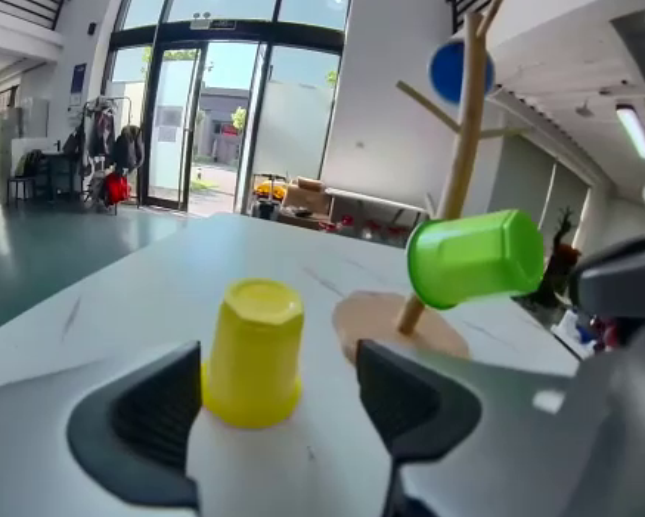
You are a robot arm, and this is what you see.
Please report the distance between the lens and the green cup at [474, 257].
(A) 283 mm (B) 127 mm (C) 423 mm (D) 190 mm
B
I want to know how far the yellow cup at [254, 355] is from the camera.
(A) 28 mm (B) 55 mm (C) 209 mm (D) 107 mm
D
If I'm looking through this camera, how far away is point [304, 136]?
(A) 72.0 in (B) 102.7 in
B
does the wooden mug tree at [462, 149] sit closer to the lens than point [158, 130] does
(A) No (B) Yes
B
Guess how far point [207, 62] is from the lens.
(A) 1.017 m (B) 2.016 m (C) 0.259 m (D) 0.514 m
B
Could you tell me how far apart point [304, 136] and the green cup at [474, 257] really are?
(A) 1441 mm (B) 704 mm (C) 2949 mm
C
